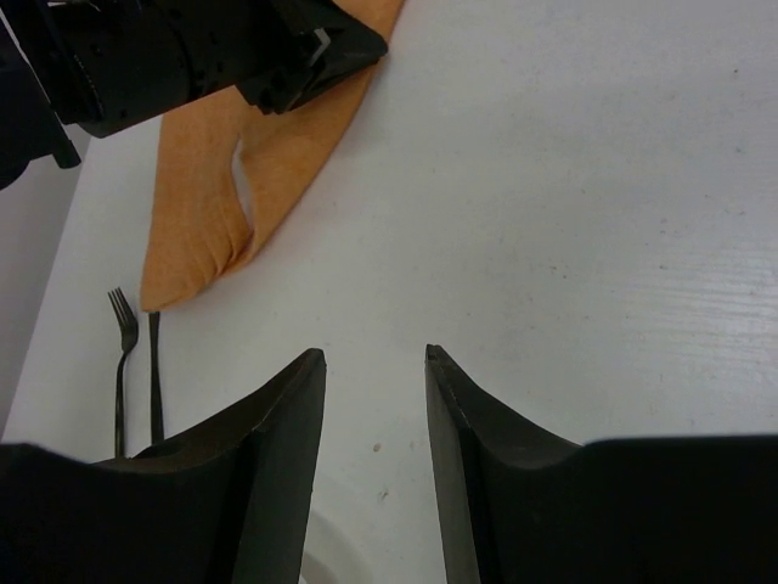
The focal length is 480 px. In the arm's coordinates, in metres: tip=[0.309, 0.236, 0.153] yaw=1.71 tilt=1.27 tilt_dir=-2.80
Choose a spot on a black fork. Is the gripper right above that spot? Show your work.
Black fork: at (128, 323)
Going straight down, the gripper lands at: (512, 397)
Gap right in the picture: about -0.366 m
Gap up in the picture: about 0.095 m
Picture right, in the arm's axes = (cos(yaw), sin(yaw)) = (cos(1.71), sin(1.71)) = (-0.139, 0.990)
Picture up, in the arm's axes = (-sin(yaw), cos(yaw)) = (-0.990, -0.139)
Move = gap right * picture right + gap up * picture up = -0.366 * (-0.139, 0.990) + 0.095 * (-0.990, -0.139) = (-0.043, -0.376) m
New position = tip + move = (0.309, 0.236) + (-0.043, -0.376) = (0.266, -0.140) m
Length of the move = sqrt((-0.043)^2 + (-0.376)^2) = 0.378 m
Lined up (within 0.02 m)? 0.378 >= 0.02, so no
